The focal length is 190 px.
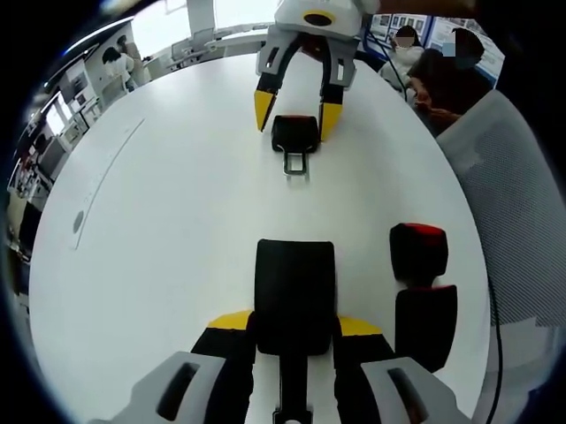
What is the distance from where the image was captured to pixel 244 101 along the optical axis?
24.9 centimetres

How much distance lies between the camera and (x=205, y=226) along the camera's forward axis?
0.507ft

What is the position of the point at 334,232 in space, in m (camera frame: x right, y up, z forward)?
(0.037, -0.006, 0.155)

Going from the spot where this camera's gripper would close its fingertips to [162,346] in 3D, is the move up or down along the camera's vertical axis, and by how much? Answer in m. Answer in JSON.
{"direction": "down", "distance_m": 0.044}

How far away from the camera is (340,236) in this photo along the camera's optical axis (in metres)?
0.154

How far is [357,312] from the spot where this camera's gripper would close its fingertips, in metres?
0.051

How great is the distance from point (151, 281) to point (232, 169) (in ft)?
0.449

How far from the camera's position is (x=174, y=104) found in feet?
0.867

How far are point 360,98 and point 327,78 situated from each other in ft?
0.525

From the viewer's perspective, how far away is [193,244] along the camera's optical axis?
148mm

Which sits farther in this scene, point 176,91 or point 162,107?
point 176,91

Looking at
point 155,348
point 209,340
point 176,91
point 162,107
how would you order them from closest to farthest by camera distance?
point 209,340 < point 155,348 < point 162,107 < point 176,91

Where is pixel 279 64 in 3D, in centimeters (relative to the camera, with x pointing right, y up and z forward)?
(-1.1, 17.2, 14.6)

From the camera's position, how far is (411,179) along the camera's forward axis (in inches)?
7.33

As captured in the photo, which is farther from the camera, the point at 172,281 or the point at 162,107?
the point at 162,107

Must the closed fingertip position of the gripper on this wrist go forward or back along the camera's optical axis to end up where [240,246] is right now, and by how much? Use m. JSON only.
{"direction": "forward", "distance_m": 0.033}

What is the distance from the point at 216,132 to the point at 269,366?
0.258 m

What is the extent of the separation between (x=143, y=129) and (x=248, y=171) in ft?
0.864

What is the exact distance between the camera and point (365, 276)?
0.140m

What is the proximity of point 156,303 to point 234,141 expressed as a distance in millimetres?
191

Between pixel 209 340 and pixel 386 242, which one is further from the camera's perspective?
pixel 386 242

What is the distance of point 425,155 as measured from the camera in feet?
0.689

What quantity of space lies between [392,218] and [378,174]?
5.4 cm

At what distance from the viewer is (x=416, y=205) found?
0.171m

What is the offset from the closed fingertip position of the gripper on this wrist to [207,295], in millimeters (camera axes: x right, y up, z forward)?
(-68, 4, 15)

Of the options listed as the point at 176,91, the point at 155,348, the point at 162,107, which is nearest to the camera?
the point at 155,348

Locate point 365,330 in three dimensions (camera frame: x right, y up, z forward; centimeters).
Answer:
(3.8, -5.3, 7.9)
